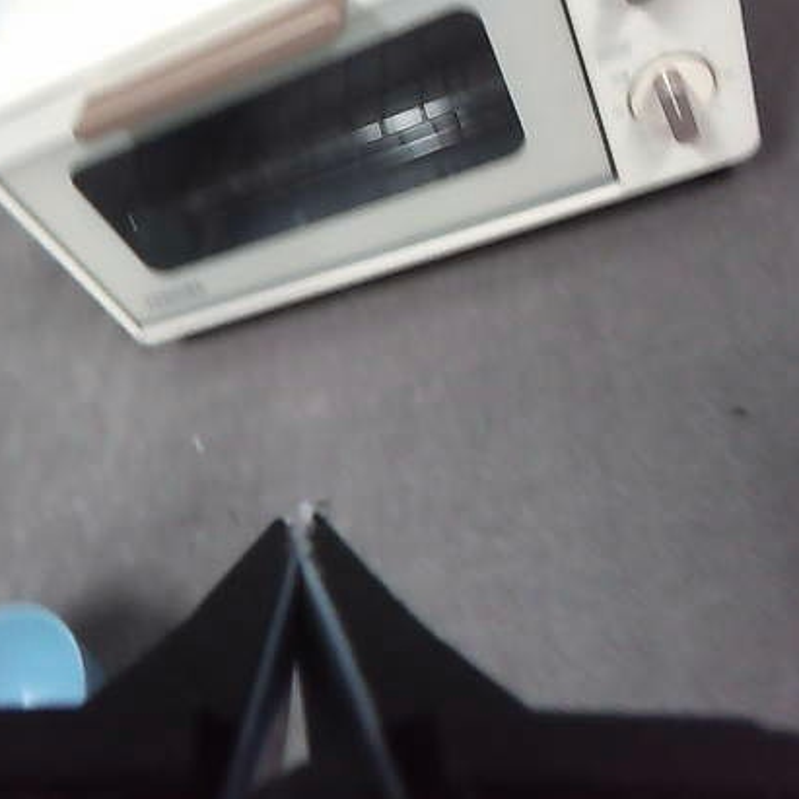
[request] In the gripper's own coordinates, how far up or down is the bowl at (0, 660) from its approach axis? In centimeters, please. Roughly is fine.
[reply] Shift 22 cm down.
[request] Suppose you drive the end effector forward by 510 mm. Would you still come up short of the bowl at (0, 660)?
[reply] no
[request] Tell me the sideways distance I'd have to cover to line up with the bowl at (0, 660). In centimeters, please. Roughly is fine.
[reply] It's 15 cm to the left.
